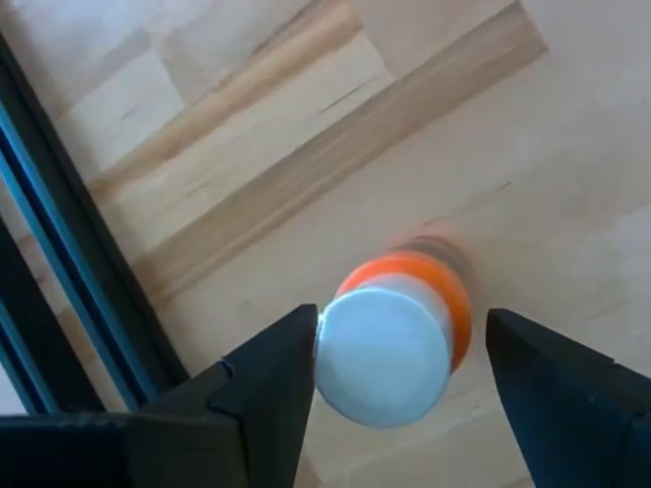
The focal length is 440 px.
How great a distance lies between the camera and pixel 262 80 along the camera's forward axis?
188mm

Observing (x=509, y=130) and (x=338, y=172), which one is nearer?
(x=509, y=130)

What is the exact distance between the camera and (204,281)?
0.21m

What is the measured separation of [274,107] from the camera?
18.7 centimetres

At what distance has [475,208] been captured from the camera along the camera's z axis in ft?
0.54

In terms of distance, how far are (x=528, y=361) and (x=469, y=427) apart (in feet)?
0.35

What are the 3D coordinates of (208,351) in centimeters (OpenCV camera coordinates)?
(-5.4, 5.0, 20.9)

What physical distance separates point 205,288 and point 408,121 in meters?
0.12

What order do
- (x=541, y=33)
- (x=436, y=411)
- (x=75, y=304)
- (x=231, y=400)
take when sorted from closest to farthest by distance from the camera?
(x=231, y=400)
(x=541, y=33)
(x=436, y=411)
(x=75, y=304)

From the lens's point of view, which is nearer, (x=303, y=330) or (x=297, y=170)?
(x=303, y=330)

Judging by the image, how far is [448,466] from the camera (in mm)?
177

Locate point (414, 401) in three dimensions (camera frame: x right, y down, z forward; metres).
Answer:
(0.017, 0.030, 0.081)

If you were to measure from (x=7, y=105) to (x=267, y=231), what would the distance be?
0.431ft

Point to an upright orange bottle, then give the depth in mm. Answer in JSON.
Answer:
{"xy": [398, 342], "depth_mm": 81}

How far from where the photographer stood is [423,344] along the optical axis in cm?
8.0

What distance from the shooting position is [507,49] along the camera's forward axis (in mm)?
156

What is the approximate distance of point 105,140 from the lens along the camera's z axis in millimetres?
216

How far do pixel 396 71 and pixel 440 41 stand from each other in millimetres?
19
